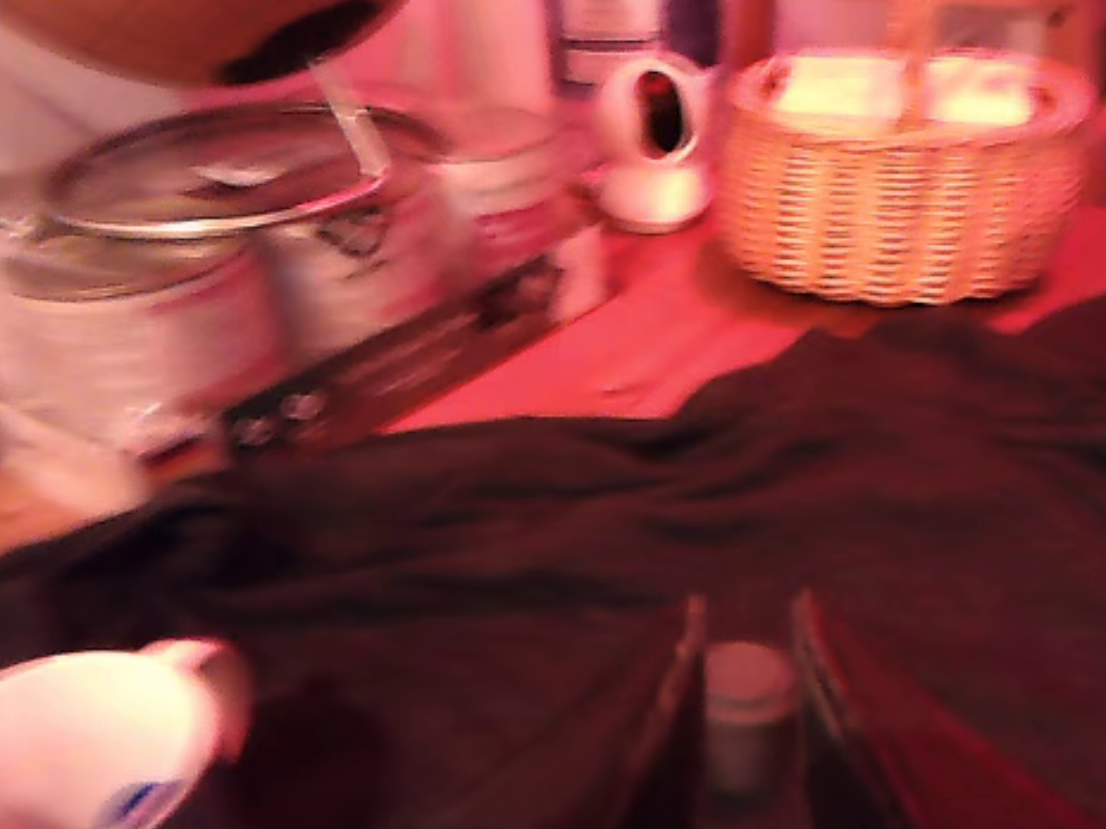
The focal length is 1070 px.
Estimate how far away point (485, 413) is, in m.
0.572
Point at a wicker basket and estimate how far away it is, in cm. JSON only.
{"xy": [930, 210], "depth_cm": 62.0}
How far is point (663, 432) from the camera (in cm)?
50.0
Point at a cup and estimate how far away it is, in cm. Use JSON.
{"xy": [67, 753], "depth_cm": 31.3}
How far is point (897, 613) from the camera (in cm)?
41.3
